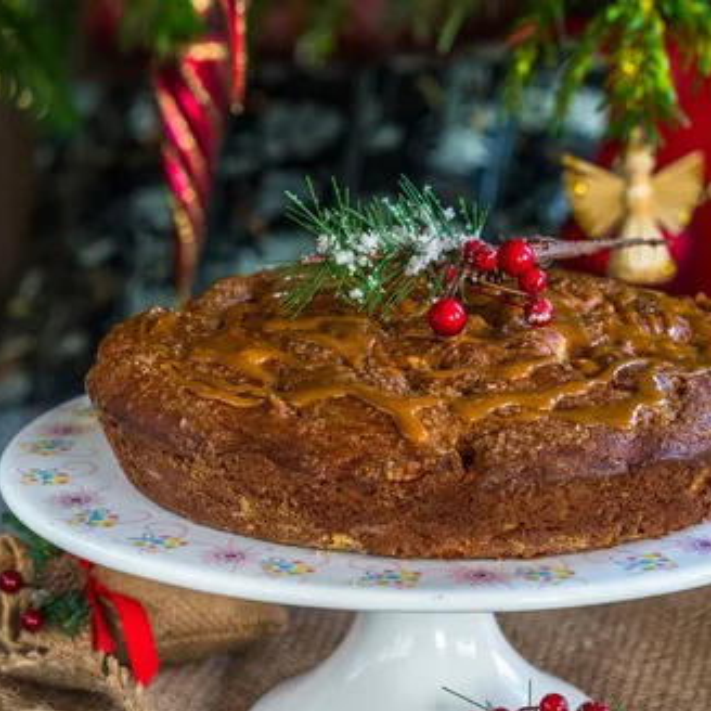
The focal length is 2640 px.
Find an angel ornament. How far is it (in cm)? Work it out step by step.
Pixel: (636, 207)
Opposite edges: (569, 154), (673, 276)
Apparent span = √((673 − 569)² + (276 − 154)²) = 160 px
Real span ≈ 6.8 cm
Depth = focal length × real span / apparent span = 2640 × 6.8 / 160 = 112.2 cm
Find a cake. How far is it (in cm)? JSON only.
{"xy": [445, 419], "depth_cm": 89.0}
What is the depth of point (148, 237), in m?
1.635
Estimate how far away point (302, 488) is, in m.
0.890
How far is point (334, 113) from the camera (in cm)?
160.6
